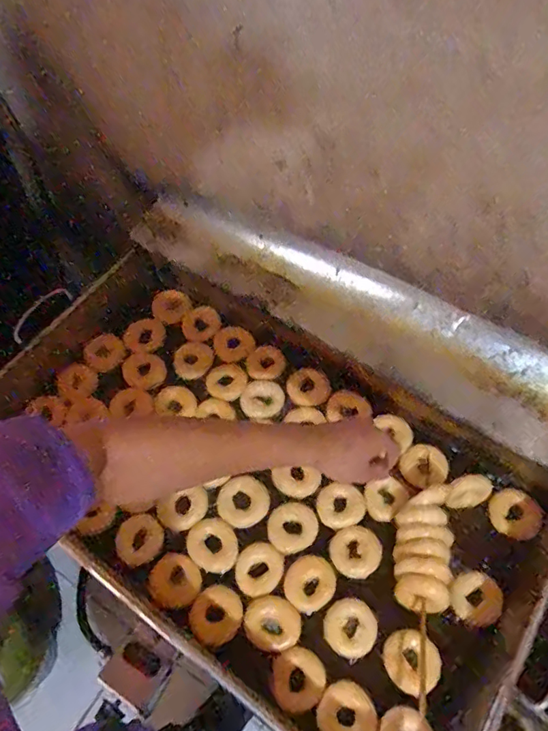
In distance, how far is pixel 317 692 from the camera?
0.658m

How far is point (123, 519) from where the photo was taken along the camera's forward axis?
0.764 metres

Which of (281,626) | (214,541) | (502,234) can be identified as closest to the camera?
(502,234)

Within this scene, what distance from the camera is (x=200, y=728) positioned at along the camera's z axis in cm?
74.7

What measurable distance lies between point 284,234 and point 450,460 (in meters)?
0.454

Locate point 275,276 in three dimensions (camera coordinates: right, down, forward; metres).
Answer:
(0.003, -0.156, 0.878)

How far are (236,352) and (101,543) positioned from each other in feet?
1.269

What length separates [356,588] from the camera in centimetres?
73.9

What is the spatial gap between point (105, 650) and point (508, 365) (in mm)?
767

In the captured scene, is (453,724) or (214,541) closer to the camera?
(453,724)

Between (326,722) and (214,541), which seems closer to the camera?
(326,722)

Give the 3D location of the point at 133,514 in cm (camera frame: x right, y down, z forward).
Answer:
(-21.5, 22.9, 76.7)

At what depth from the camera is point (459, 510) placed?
2.525ft

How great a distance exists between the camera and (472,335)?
74.5cm

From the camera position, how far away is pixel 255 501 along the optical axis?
31.05 inches

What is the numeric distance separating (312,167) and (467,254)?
0.823 ft

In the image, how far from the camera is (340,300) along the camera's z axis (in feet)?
2.747

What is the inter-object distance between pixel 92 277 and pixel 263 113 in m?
0.399

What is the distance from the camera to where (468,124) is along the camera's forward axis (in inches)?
21.18

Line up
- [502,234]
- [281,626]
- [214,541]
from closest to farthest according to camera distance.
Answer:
[502,234] < [281,626] < [214,541]

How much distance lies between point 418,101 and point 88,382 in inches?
26.80

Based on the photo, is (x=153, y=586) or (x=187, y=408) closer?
(x=153, y=586)

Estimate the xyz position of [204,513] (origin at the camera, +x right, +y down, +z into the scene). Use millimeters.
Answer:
(-108, 231, 780)
